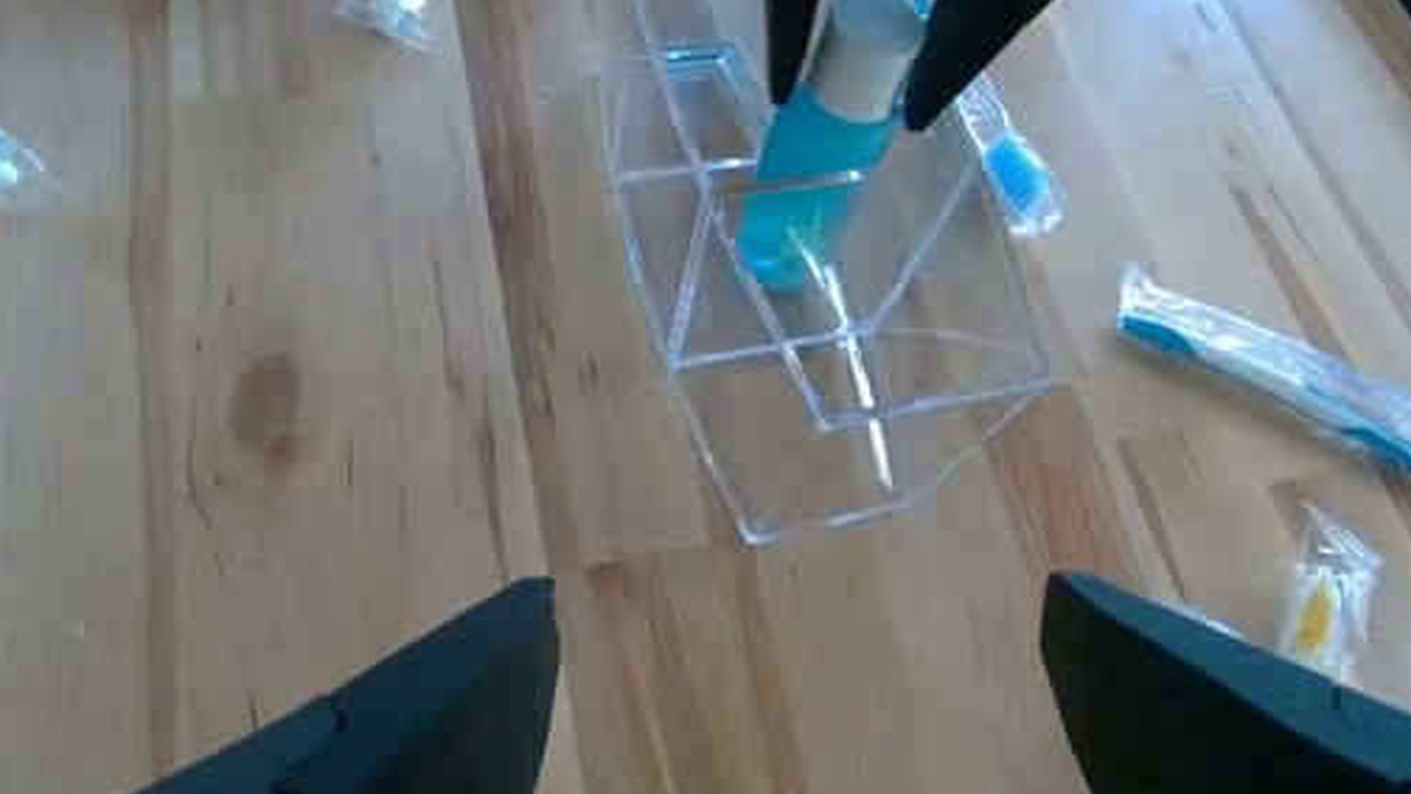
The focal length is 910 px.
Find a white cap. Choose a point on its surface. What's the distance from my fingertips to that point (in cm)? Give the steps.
Where the fingertips would meet: pixel (820, 606), depth ≈ 10.9 cm
White cap: pixel (871, 40), depth ≈ 20.0 cm
Ahead = object depth − fingertip depth = 20.0 − 10.9 = 9.1 cm
Right of the fingertips ≈ 2.0 cm
Down from the fingertips ≈ -11.0 cm
Total distance = √(ahead² + right² + down²) = √(9.1² + 2.0² + (-11.0)²) = 14.4 cm
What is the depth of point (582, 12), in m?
0.314
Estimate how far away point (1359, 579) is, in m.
0.261
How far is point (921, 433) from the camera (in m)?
0.271
